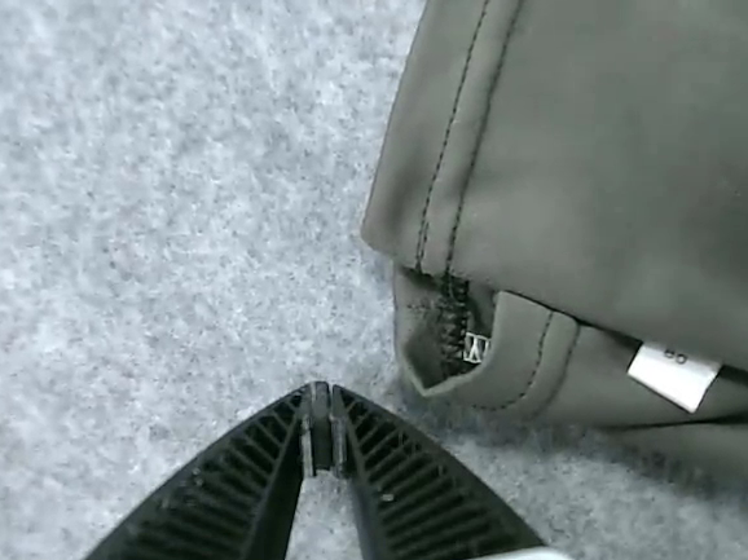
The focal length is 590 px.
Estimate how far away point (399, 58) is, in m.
0.128
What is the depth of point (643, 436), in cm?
12.4
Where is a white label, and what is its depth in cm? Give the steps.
Location: (674, 373)
Edge pixels: (639, 349), (707, 389)
Size in the image = sqrt((707 - 639)**2 + (389 - 349)**2) = 79 px
Real size ~ 1.5 cm
Distance from the camera = focal length * real size / size in the image = 590 * 1.5 / 79 = 11.2 cm
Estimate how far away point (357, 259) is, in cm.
13.1
